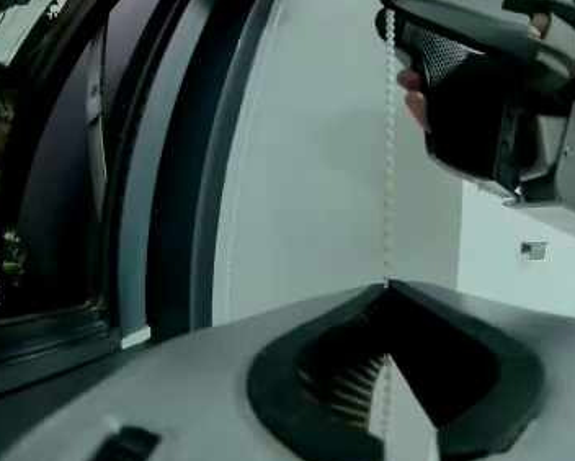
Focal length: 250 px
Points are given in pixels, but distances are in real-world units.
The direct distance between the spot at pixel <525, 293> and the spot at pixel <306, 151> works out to 76.9 inches.
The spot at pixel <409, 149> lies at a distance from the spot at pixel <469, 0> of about 5.5 inches.
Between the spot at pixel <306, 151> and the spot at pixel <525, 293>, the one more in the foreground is the spot at pixel <306, 151>.
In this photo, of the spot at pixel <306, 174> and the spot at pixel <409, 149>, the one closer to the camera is the spot at pixel <409, 149>.
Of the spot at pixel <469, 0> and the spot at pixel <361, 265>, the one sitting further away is the spot at pixel <361, 265>.
